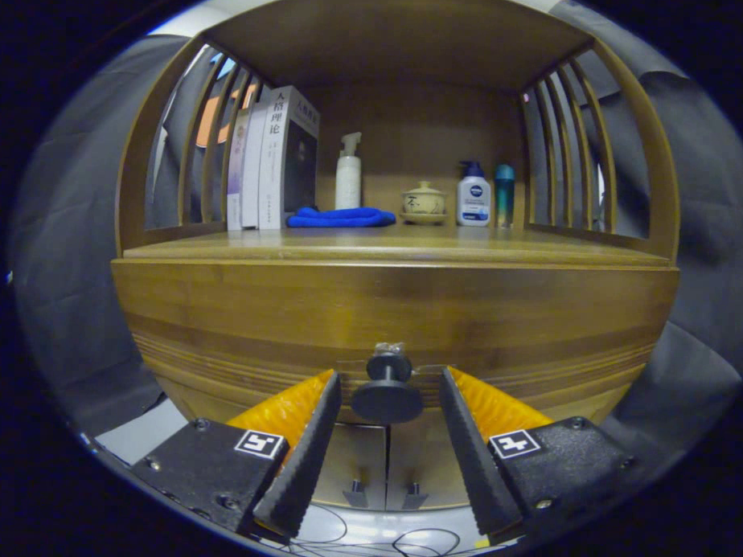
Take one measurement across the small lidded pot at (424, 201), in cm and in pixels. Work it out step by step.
Real span ≈ 7.1 cm
Edges: (402, 202), (445, 202)
Apparent span = 445 - 402 = 43 px
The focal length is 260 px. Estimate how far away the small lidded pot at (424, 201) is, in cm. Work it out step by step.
Depth = focal length × real span / apparent span = 260 × 7.1 / 43 = 42.9 cm
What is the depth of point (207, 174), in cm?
26.4
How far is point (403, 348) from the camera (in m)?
0.142
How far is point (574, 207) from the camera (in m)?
0.303
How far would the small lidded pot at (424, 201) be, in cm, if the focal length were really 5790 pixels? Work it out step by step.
Depth = focal length × real span / apparent span = 5790 × 7.1 / 43 = 956.0 cm
